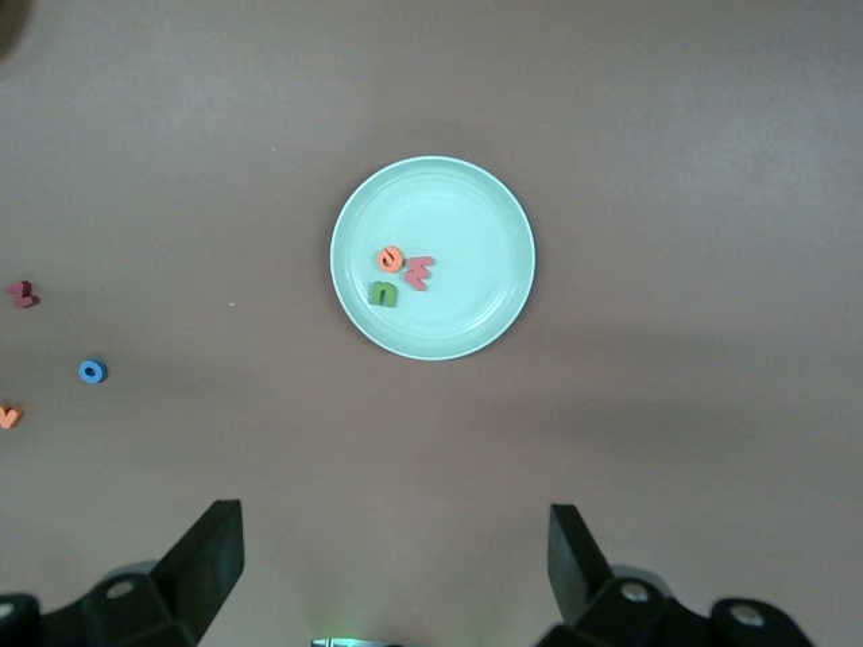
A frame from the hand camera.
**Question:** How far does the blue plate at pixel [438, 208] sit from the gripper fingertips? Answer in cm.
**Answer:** 39.1

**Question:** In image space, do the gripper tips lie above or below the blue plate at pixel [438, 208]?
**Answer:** below

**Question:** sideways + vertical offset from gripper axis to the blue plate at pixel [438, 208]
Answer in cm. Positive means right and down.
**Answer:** 1.8, -13.4

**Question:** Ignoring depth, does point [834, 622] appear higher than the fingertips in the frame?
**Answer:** no

